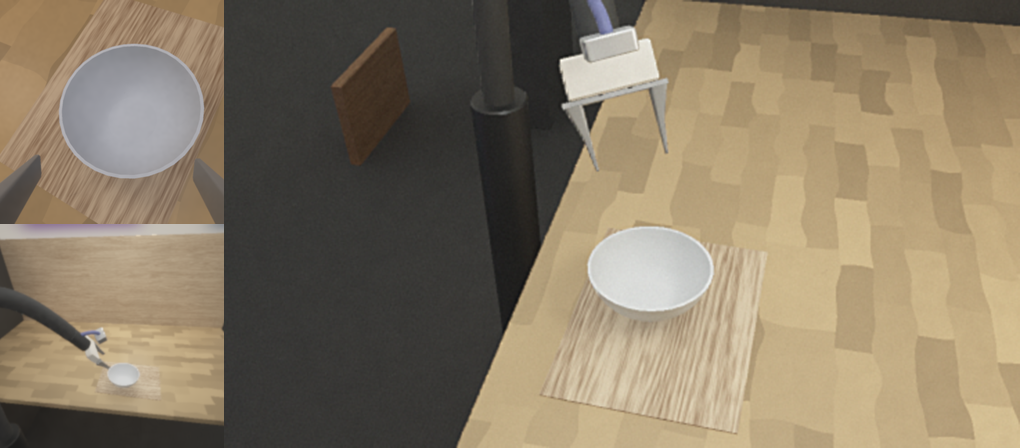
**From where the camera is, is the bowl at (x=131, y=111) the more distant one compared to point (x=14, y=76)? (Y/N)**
N

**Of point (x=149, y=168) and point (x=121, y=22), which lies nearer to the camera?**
point (x=149, y=168)

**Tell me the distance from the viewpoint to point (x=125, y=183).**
25.8cm

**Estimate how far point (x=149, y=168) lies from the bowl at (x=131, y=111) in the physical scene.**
7.9cm

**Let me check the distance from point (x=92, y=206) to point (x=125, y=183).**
4.3cm

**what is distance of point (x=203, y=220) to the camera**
23.6cm

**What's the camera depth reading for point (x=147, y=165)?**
23.5cm

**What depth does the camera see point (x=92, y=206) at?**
25.5cm

